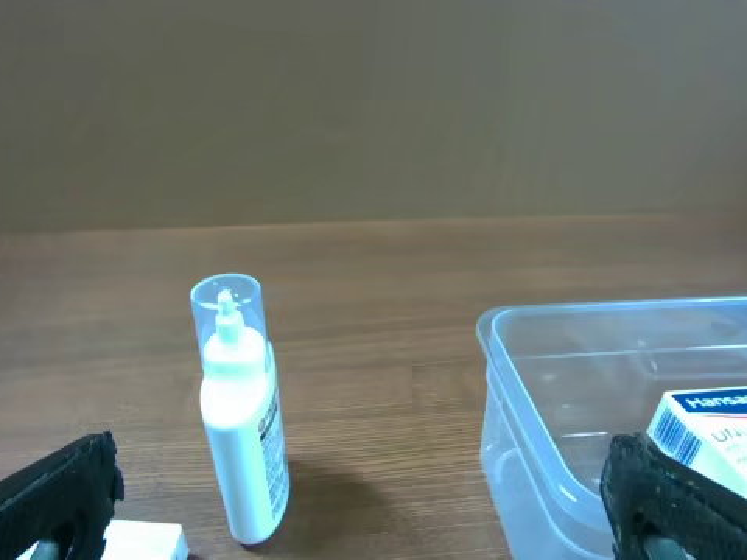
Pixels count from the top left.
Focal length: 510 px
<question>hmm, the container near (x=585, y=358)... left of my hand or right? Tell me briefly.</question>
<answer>The container near (x=585, y=358)? right.</answer>
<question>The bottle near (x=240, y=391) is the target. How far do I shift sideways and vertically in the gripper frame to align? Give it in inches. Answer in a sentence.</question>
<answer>The alignment correction needed for the bottle near (x=240, y=391) in the tool frame is 2.0 inches to the left and 2.3 inches down.</answer>
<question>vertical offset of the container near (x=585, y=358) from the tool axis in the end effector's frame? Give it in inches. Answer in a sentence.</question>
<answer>The up/down offset of the container near (x=585, y=358) from the tool axis, in the gripper's frame, is 3.5 inches down.</answer>
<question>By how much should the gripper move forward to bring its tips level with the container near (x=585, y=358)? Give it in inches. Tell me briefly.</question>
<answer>6.4 inches in the pointing direction.</answer>
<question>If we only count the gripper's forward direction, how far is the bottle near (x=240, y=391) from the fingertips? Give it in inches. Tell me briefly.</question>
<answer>3.7 inches.</answer>
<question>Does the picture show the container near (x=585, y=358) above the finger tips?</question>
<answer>Yes.</answer>
